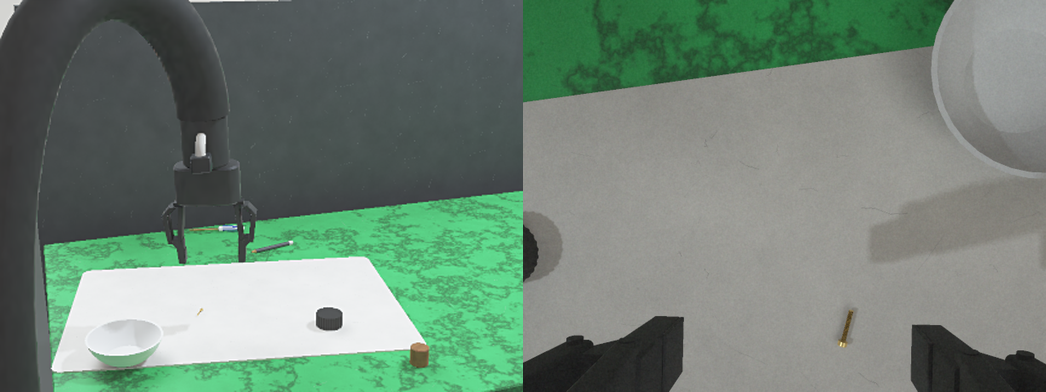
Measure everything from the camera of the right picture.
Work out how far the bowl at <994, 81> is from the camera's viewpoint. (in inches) 9.9 in
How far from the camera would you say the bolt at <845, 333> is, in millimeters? 260 mm
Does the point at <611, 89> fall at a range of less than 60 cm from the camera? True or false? true
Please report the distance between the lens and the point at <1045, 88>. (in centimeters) 24.9 cm
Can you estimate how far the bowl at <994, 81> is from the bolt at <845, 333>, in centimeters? 16.8 cm
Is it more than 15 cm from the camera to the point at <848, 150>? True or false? true
